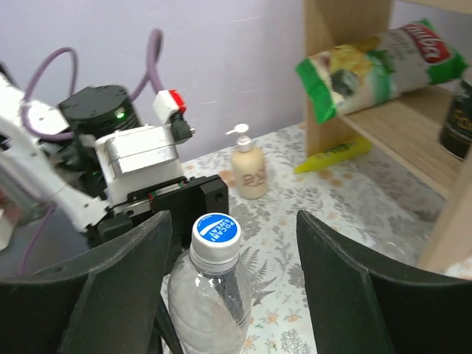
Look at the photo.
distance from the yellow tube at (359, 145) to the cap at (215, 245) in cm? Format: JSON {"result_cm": 67.7}
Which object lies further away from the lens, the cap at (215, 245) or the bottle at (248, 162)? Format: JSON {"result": "bottle"}
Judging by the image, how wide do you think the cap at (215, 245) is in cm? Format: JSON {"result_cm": 2.8}
